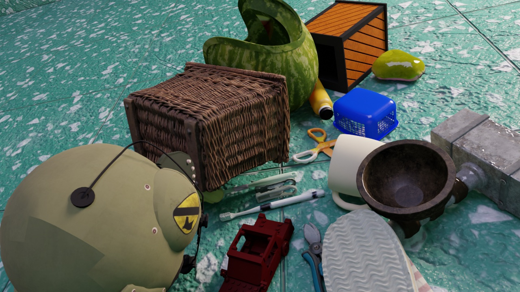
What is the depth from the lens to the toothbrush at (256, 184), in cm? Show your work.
Edges: (224, 192), (297, 174)
True size across the view ≈ 14.0 cm
Size in the image = √((297 - 224)² + (192 - 174)²) = 75 px
Focal length ≈ 370 px
Depth = focal length · true size / size in the image = 370 · 14.0 / 75 = 69.1 cm
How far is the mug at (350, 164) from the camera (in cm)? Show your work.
Edges: (361, 136), (344, 209)
True size across the view ≈ 11.9 cm
Size in the image = √((361 - 344)² + (209 - 136)²) = 75 px
Depth = focal length · true size / size in the image = 370 · 11.9 / 75 = 58.7 cm
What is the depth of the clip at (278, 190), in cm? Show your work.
Edges: (255, 195), (295, 185)
True size across the view ≈ 7.4 cm
Size in the image = √((295 - 255)² + (195 - 185)²) = 41 px
Depth = focal length · true size / size in the image = 370 · 7.4 / 41 = 66.8 cm
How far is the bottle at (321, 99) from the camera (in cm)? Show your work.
Edges: (317, 78), (328, 119)
True size across the view ≈ 9.5 cm
Size in the image = √((328 - 317)² + (119 - 78)²) = 42 px
Depth = focal length · true size / size in the image = 370 · 9.5 / 42 = 83.7 cm
